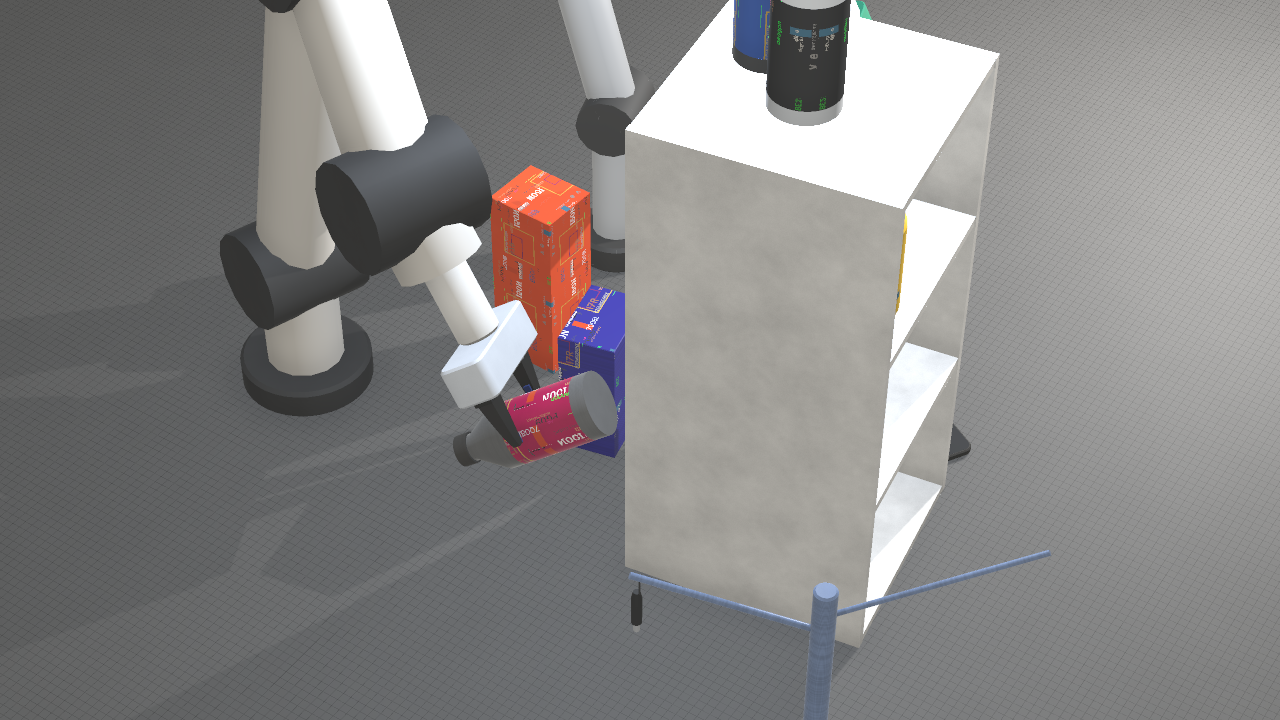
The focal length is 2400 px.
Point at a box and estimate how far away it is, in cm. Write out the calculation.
Position in the image: (541, 254)
Edges: (539, 169), (544, 369)
Apparent span = sqrt((544 - 539)^2 + (369 - 169)^2) = 200 px
Real span: about 22.3 cm
Depth = focal length * real span / apparent span = 2400 * 22.3 / 200 = 267.6 cm
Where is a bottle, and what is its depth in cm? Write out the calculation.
Position in the image: (544, 423)
Edges: (455, 453), (613, 398)
Apparent span = sqrt((613 - 455)^2 + (453 - 398)^2) = 167 px
Real span: about 15.6 cm
Depth = focal length * real span / apparent span = 2400 * 15.6 / 167 = 224.2 cm
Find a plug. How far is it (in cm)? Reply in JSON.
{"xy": [636, 610], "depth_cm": 198.9}
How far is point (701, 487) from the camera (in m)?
2.262
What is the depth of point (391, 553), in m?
2.396
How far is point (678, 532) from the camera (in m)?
2.317
